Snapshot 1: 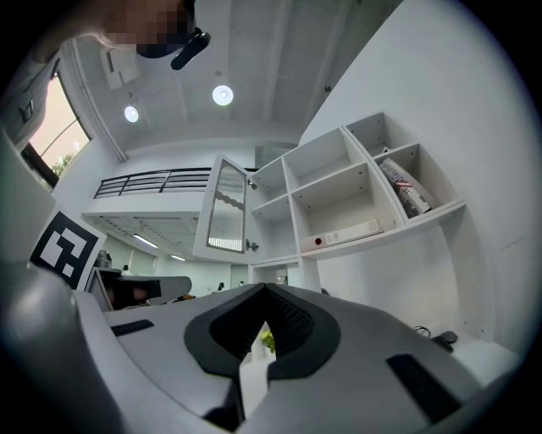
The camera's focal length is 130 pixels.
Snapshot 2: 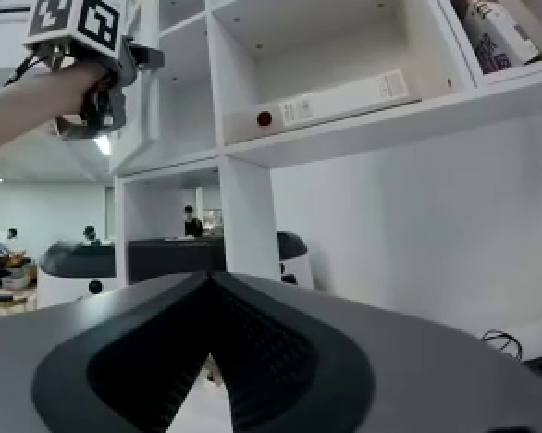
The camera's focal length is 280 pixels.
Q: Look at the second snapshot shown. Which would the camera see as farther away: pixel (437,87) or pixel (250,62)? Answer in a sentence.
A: In terms of distance to the camera, between pixel (437,87) and pixel (250,62) the larger belongs to pixel (250,62).
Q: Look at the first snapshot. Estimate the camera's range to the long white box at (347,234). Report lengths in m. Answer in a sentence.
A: The long white box at (347,234) has a depth from the camera of 0.42 m.
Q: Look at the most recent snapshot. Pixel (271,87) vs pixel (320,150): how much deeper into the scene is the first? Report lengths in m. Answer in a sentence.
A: Pixel (271,87) sits deeper in the scene than pixel (320,150), by 0.15 m.
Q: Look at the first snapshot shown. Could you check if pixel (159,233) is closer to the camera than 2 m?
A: nope
